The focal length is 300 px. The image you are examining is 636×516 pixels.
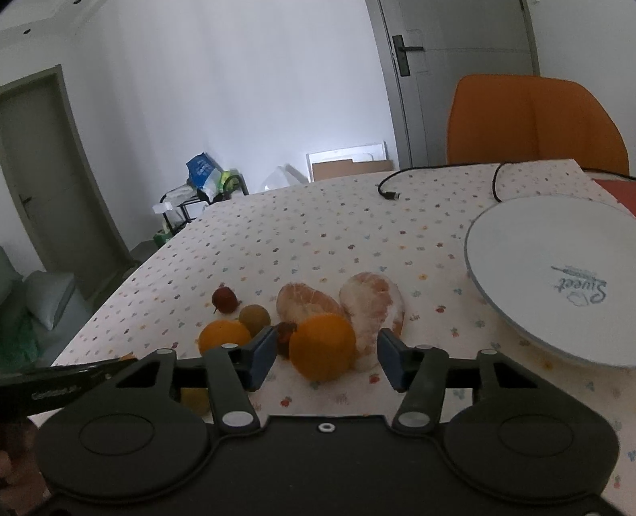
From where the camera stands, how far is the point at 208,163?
68.91 inches

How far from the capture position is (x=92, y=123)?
177.5 centimetres

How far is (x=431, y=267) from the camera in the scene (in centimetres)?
23.8

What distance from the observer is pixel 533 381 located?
0.061m

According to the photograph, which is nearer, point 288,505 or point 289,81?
point 288,505

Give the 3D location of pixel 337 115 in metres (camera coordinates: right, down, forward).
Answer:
(0.098, -0.769, 1.491)

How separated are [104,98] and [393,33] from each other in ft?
6.892

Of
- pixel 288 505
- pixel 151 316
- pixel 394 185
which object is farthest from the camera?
pixel 394 185

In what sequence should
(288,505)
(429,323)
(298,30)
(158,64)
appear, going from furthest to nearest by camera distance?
(158,64) → (298,30) → (429,323) → (288,505)

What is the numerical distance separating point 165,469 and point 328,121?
1.680m

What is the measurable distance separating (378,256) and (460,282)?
0.270ft

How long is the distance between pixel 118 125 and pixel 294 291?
2.397 meters

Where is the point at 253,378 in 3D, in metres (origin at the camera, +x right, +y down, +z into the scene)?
(-0.022, 0.040, 0.093)

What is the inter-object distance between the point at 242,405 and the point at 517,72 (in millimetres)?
1740

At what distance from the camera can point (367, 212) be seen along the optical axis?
1.164 ft

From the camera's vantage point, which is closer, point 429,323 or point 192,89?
point 429,323

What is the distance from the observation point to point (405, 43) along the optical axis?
45.93 inches

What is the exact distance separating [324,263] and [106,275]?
2.590 metres

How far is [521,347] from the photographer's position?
14.9cm

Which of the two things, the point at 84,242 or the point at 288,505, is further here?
the point at 84,242

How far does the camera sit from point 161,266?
0.382m

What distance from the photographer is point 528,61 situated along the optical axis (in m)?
0.998

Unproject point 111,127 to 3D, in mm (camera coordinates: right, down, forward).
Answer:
(-1628, -1023, 1785)
